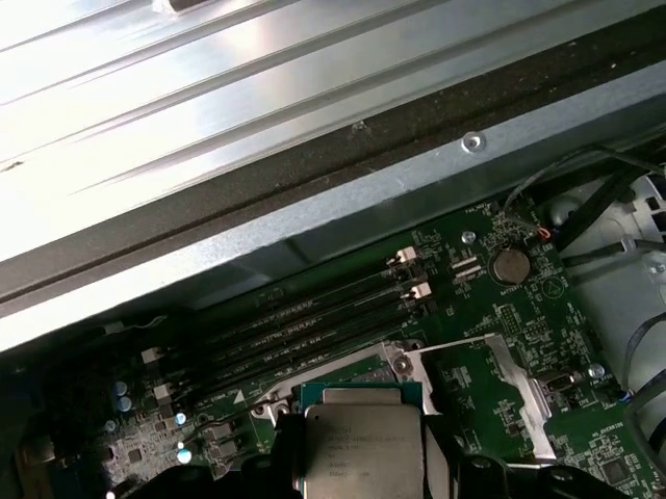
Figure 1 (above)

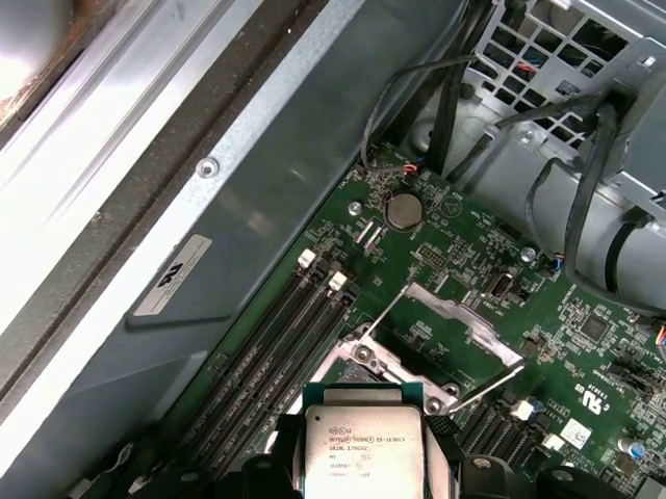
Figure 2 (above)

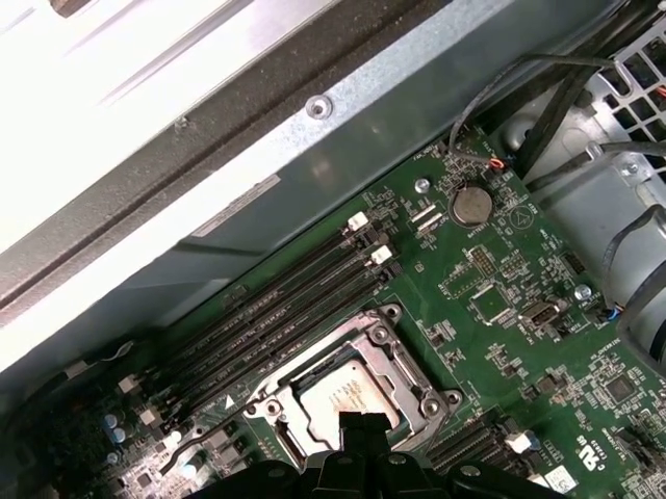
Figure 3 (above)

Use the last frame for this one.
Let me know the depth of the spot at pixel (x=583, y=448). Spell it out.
eight inches
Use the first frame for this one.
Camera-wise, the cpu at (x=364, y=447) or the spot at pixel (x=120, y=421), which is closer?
the cpu at (x=364, y=447)
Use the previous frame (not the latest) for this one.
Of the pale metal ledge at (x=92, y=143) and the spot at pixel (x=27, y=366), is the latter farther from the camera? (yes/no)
no
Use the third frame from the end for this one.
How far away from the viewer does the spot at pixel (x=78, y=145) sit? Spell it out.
eleven inches
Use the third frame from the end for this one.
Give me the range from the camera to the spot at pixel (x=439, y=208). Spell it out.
nine inches
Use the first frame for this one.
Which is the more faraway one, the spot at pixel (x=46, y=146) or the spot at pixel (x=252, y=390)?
the spot at pixel (x=46, y=146)
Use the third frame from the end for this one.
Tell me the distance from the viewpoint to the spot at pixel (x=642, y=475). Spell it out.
nine inches
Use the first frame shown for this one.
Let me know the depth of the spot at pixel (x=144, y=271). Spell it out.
four inches
